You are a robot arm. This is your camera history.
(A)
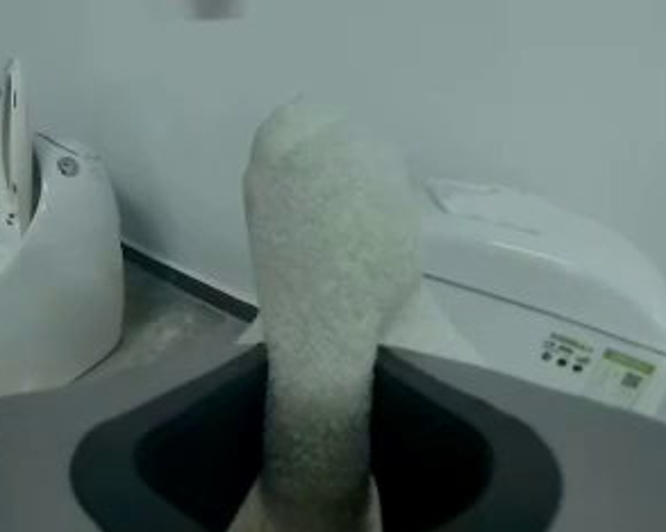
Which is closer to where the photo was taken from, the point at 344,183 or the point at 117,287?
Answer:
The point at 344,183
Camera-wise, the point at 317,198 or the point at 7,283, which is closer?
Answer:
The point at 317,198
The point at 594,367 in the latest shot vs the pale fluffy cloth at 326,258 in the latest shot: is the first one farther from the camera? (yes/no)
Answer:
Yes
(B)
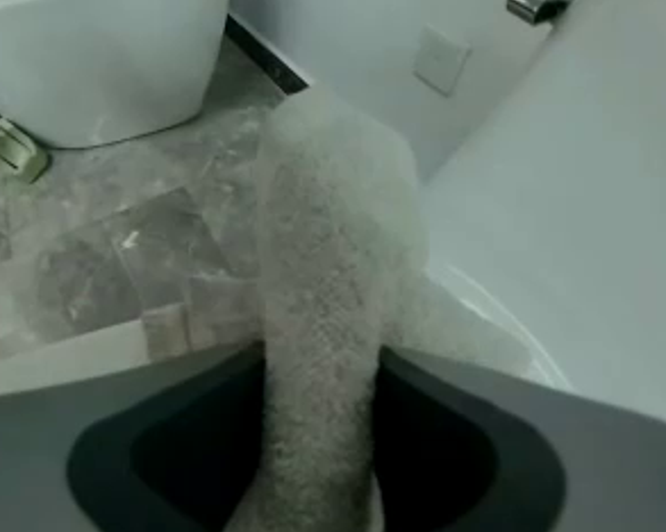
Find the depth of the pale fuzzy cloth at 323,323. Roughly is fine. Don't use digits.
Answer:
Nine centimetres
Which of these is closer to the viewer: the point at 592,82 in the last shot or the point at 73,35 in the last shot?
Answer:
The point at 592,82 in the last shot
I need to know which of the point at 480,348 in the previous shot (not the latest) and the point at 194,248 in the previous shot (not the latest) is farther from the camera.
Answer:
The point at 194,248 in the previous shot (not the latest)
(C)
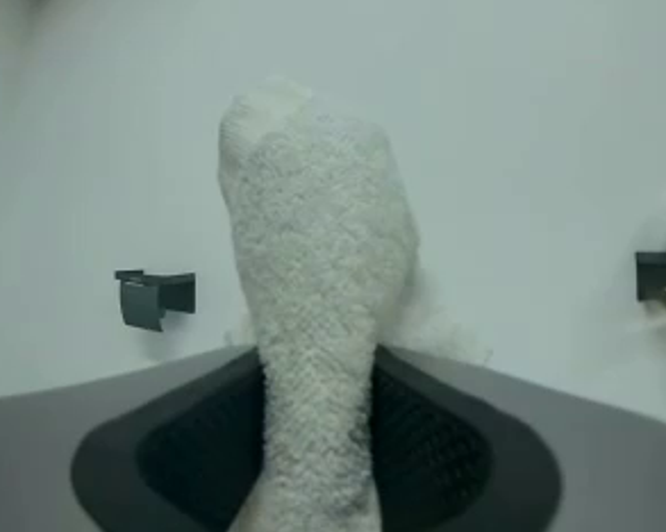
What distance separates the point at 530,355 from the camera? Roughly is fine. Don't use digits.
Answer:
Sixty-three centimetres
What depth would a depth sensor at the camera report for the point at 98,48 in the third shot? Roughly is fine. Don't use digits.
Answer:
Ninety-one centimetres
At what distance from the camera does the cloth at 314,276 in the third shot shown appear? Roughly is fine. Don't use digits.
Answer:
Ten centimetres
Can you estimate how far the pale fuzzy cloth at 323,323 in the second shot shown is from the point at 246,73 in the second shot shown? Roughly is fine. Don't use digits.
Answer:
One hundred six centimetres
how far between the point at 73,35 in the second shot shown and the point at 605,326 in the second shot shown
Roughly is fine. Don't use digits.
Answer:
Eighty centimetres
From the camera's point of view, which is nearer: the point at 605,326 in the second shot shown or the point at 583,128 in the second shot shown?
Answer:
The point at 583,128 in the second shot shown
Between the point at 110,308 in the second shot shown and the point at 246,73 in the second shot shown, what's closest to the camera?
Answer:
The point at 110,308 in the second shot shown
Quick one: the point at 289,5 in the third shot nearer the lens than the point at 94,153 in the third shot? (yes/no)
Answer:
Yes
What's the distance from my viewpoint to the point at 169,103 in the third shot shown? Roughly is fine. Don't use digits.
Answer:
Eighty-two centimetres
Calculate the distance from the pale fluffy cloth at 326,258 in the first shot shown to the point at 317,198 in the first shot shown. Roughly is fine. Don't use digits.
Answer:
Two centimetres
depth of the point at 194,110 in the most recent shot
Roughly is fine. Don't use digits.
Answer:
Eighty centimetres
